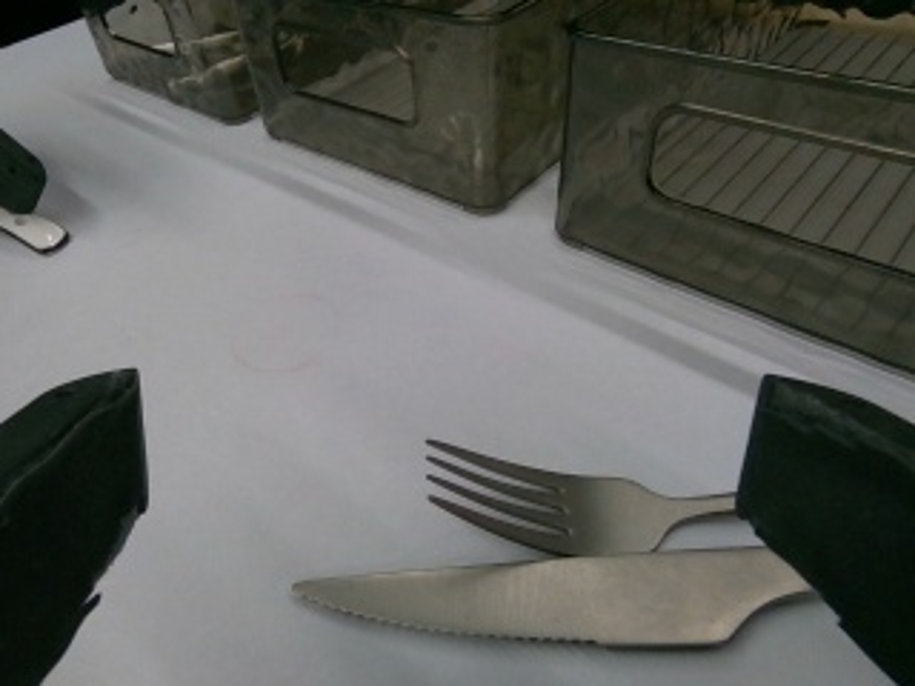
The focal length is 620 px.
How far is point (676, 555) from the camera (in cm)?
14.5
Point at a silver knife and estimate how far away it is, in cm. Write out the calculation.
Location: (673, 598)
Endpoints: (550, 560), (554, 640)
Size in pixels = √((554 - 550)² + (640 - 560)²) = 80 px
Real size ≈ 1.8 cm
Distance = focal length · real size / size in pixels = 620 · 1.8 / 80 = 13.9 cm
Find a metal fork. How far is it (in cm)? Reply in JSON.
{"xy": [593, 515], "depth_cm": 15.6}
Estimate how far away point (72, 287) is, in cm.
26.0
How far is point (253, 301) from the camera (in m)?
0.236
